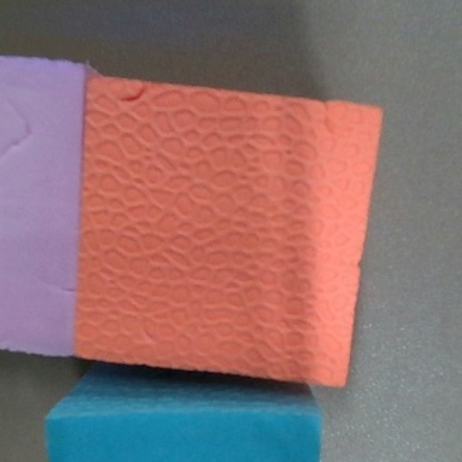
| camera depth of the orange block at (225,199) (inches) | 4.4 |
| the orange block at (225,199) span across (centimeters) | 5.8 |
